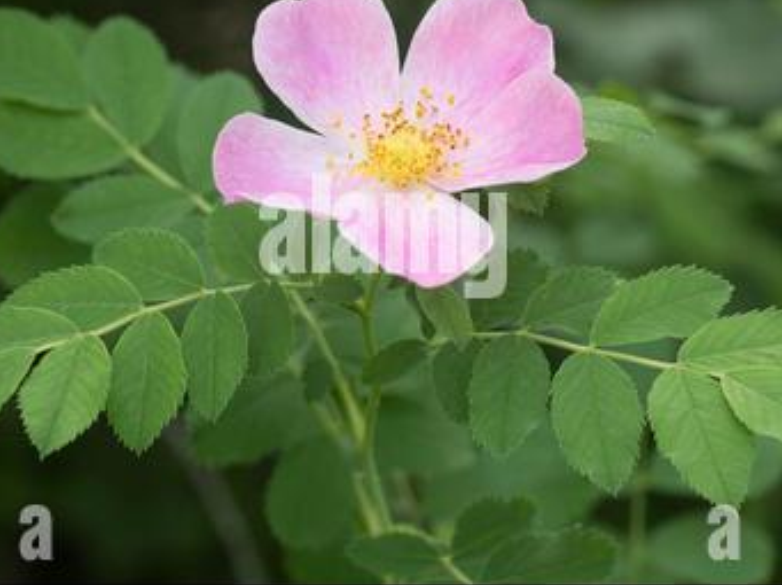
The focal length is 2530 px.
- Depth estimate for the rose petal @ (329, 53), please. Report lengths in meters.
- 0.344 m
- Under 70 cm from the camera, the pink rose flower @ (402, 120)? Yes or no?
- yes
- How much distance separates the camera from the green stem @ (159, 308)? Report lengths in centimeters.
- 33.4 cm
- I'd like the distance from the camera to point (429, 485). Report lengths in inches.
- 16.2 in
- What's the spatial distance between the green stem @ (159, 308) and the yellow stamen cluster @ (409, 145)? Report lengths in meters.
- 0.040 m
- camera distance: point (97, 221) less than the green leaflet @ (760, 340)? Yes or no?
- no
